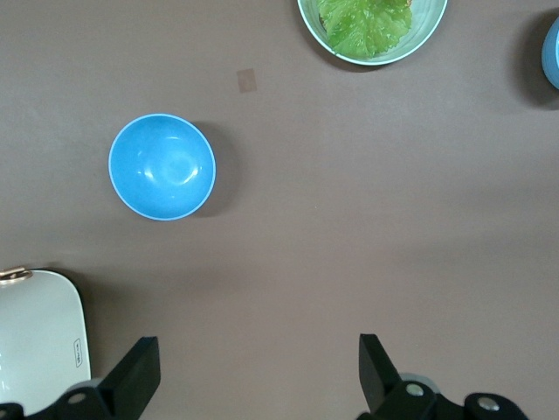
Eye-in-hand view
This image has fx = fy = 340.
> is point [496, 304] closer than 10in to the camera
no
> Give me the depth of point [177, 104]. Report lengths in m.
0.466m
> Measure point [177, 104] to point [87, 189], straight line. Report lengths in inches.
7.0in
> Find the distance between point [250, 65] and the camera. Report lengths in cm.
46.0cm
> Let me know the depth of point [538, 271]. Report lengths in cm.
52.7cm
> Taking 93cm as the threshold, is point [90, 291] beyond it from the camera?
no
